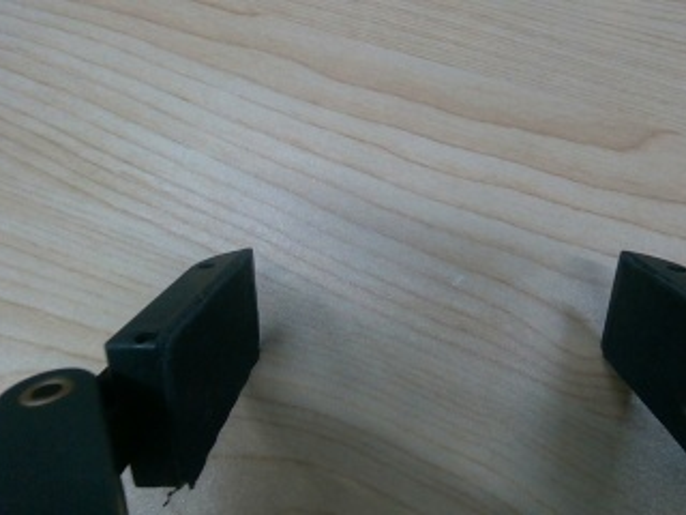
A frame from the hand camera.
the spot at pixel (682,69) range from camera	13 centimeters
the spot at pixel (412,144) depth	13 centimeters
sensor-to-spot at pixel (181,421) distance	7 centimeters
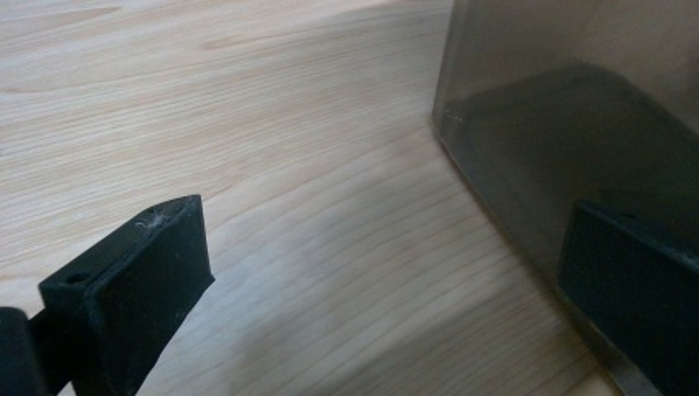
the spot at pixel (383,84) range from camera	19 centimeters
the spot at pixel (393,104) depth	18 centimeters
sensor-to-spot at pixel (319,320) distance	12 centimeters
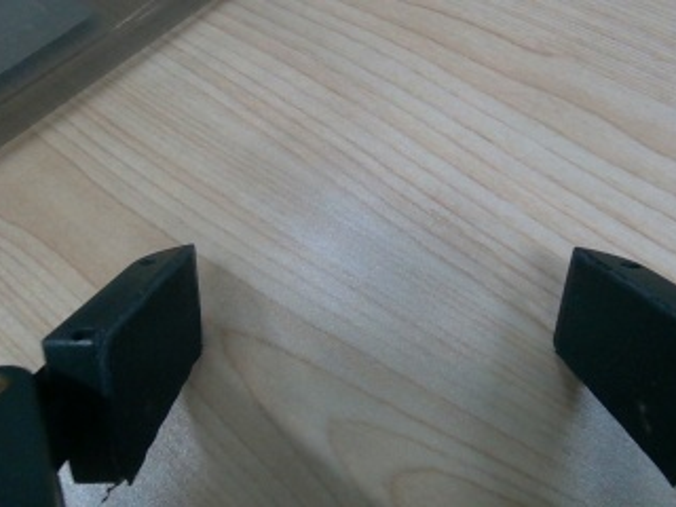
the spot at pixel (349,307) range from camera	11 centimeters
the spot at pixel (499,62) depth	14 centimeters
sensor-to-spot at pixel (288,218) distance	12 centimeters
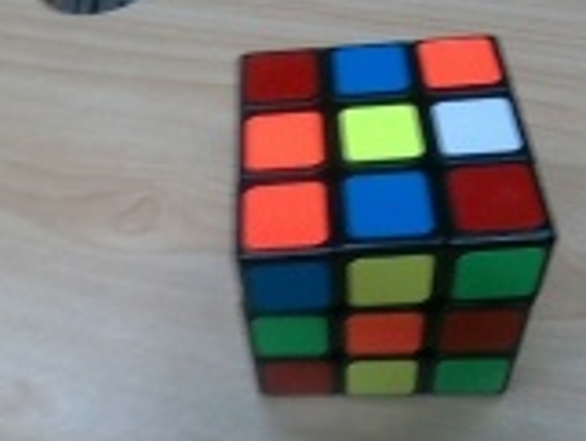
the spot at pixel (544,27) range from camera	26 centimeters
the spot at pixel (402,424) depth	18 centimeters
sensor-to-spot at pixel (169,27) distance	27 centimeters
